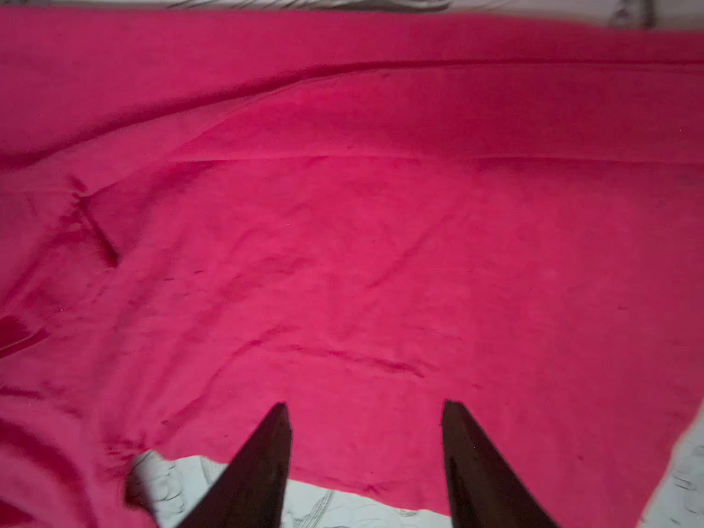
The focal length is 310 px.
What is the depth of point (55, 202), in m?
0.21
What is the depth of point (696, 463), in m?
0.22
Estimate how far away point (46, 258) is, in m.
0.23
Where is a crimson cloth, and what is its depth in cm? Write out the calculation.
Location: (359, 217)
Endpoints: (375, 498), (376, 15)
Size in the image = √((376 - 375)² + (498 - 15)²) = 483 px
True size ≈ 31.8 cm
Distance = focal length · true size / size in the image = 310 · 31.8 / 483 = 20.4 cm
